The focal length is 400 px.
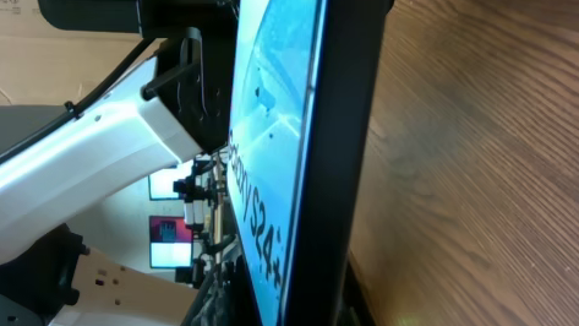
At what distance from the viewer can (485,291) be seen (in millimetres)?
308

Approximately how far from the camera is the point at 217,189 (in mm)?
2693

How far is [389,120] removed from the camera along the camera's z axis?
43.2 cm

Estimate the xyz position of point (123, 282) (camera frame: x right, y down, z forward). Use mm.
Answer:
(-153, 109, 358)

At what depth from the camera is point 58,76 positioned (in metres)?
0.746

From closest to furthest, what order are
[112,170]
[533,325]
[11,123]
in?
[112,170], [533,325], [11,123]

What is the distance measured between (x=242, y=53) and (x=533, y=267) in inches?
10.07

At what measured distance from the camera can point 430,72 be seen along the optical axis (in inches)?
14.26

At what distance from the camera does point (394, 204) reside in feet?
1.404

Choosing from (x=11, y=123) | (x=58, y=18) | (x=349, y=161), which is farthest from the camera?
(x=11, y=123)

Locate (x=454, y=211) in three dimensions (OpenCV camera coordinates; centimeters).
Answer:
(13.4, 3.9, 33.8)

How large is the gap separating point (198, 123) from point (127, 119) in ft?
0.136

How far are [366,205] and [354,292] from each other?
0.393ft

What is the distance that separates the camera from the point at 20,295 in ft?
0.941

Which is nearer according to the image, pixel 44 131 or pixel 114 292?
pixel 44 131

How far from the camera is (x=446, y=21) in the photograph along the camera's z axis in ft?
1.115

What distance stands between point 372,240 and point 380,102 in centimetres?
16.0

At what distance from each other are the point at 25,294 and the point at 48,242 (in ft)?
0.141

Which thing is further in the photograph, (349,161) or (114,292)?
(114,292)

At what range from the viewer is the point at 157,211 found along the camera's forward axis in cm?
360.1

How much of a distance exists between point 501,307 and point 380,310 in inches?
7.36

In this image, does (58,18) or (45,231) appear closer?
(58,18)

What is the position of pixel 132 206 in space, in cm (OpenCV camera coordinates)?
(-142.7, 39.4, 354.0)
